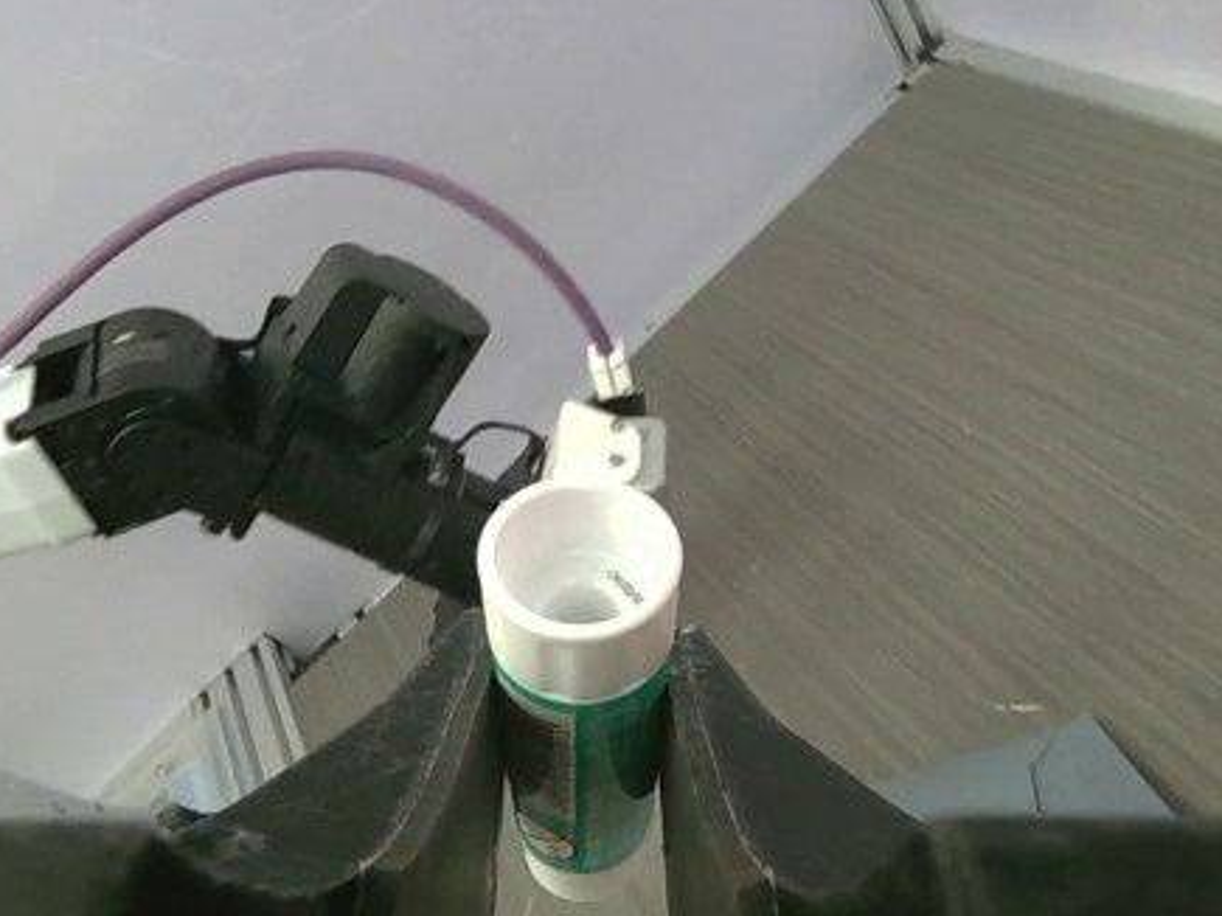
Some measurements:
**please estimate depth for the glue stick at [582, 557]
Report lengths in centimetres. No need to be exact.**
I'd estimate 11 cm.

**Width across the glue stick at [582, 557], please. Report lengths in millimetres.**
Around 17 mm across.

